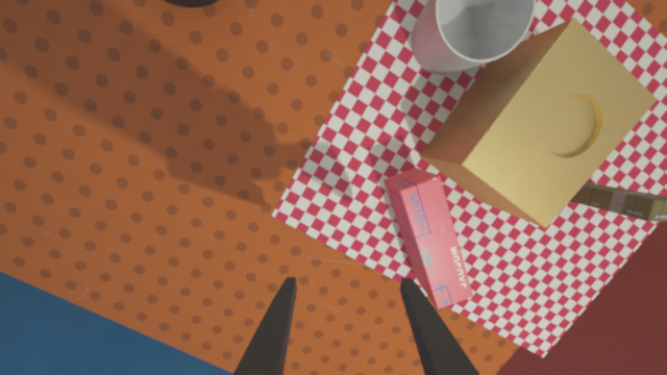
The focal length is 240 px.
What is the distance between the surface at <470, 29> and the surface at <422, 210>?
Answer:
14.6 cm.
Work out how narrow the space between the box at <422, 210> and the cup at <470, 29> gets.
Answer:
7.2 cm.
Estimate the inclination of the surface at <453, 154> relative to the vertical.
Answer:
0 degrees.
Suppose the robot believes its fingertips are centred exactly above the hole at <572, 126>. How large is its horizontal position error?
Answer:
16.6 cm.
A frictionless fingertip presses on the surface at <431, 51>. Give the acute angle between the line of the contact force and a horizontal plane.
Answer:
5 degrees.
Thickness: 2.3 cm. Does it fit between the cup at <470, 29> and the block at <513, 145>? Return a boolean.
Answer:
False
